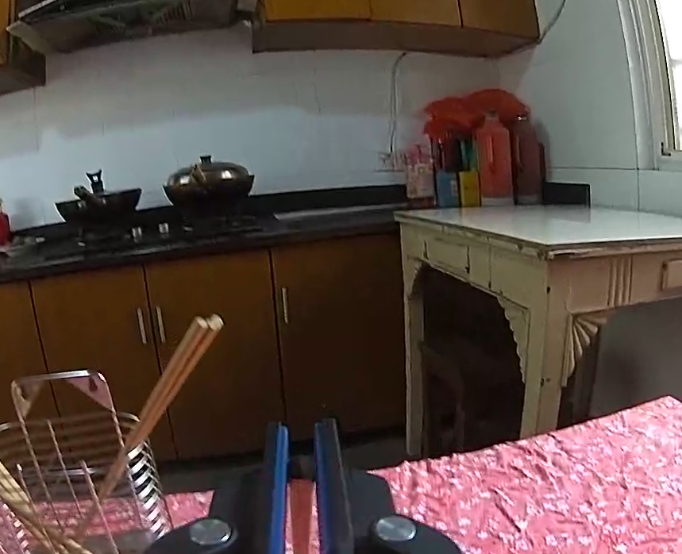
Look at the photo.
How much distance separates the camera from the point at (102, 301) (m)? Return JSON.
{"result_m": 1.3}
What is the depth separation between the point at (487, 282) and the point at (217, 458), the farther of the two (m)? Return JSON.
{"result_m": 0.6}
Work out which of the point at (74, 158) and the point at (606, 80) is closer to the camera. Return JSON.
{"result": "point at (606, 80)"}
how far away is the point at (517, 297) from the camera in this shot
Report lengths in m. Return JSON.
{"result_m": 0.8}
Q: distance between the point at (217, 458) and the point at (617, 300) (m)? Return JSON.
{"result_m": 1.3}
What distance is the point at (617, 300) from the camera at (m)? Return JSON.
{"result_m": 0.8}
